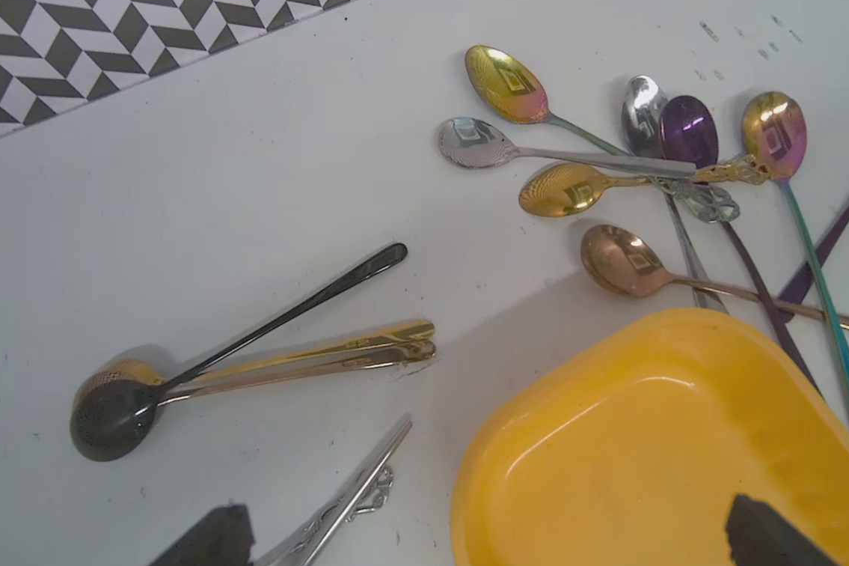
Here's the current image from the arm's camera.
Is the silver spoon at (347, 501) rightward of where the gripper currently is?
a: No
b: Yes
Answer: a
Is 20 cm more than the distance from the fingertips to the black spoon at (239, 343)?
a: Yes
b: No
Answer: b
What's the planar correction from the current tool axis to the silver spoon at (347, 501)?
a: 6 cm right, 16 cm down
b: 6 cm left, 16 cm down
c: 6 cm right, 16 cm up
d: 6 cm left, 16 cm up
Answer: b
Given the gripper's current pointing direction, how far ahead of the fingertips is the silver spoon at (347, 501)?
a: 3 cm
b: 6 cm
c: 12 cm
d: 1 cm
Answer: c
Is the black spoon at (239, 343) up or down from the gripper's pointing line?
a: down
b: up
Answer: a
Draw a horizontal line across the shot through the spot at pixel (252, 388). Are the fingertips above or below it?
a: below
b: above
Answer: a
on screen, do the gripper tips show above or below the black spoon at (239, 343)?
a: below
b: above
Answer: a
